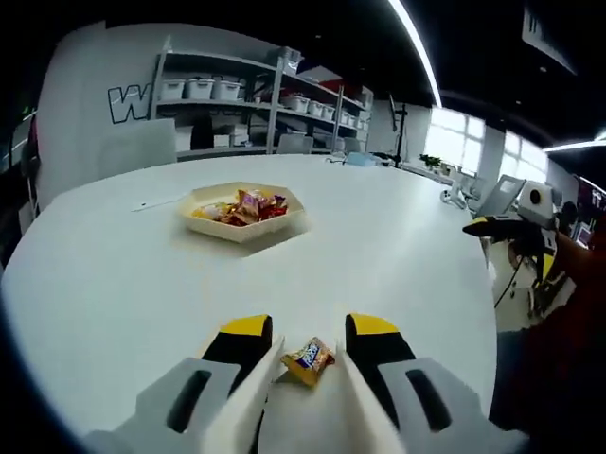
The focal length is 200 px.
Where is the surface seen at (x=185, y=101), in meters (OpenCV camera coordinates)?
(-1.158, -1.199, 1.350)

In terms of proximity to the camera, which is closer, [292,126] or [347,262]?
[347,262]

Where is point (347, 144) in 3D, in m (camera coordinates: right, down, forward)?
(0.688, -1.453, 3.212)

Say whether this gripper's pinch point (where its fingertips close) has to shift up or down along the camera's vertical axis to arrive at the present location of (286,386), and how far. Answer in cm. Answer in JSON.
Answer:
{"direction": "down", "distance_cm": 5.5}

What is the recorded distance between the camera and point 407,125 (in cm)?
444.6

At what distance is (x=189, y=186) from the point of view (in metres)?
0.46

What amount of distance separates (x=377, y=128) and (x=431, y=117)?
163.9cm

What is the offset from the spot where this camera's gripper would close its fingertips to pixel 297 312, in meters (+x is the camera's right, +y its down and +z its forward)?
(-0.006, 0.025, 0.042)

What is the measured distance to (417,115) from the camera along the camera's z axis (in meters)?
4.24

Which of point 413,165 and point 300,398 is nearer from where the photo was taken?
point 300,398

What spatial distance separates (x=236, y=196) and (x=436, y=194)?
92.6 cm

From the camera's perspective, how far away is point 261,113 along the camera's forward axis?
2.61m

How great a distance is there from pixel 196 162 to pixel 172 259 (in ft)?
2.63

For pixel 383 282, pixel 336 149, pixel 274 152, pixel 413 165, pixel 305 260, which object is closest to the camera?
pixel 383 282

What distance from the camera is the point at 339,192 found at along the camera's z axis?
546 mm

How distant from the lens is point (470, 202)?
3438mm

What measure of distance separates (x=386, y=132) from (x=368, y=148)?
2.174 feet

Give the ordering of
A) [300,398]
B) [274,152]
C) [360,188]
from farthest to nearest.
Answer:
[274,152]
[360,188]
[300,398]

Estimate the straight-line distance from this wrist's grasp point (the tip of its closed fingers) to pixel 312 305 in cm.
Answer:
5.6

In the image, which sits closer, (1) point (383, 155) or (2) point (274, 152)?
(1) point (383, 155)

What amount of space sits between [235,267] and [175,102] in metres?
1.98

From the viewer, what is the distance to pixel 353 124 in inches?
145.32

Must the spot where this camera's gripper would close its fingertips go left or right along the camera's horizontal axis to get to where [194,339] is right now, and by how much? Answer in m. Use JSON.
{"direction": "left", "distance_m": 0.085}

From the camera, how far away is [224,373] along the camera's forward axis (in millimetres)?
53

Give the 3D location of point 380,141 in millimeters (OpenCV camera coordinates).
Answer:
(1916, -2280, 4672)

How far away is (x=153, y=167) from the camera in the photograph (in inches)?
27.22

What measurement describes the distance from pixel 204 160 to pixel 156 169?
0.891 ft
